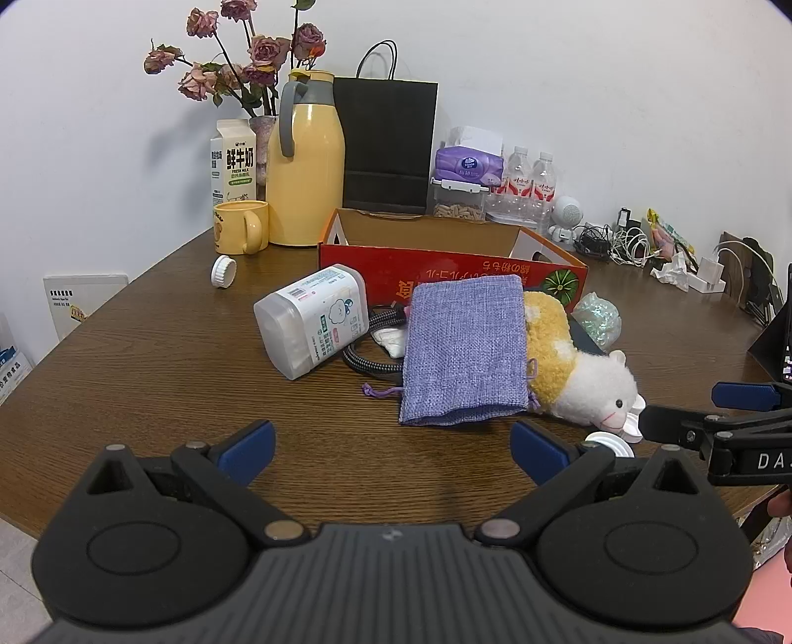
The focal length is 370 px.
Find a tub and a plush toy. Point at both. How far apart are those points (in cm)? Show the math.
Tub: at (317, 325), depth ≈ 27.3 cm
Plush toy: at (584, 372), depth ≈ 24.6 cm
Offset across the image ≈ 20.1 cm
Depth offset = 27.3 - 24.6 = 2.7 cm
Distance = sqrt(offset across the image^2 + depth offset^2) = sqrt(20.1^2 + 2.7^2) = 20.3 cm
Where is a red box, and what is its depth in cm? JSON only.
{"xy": [445, 270], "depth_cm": 40.3}
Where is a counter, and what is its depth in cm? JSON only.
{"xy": [148, 376], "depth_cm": 26.9}
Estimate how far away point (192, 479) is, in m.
0.07
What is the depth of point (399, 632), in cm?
3.6
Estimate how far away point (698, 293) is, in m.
0.69
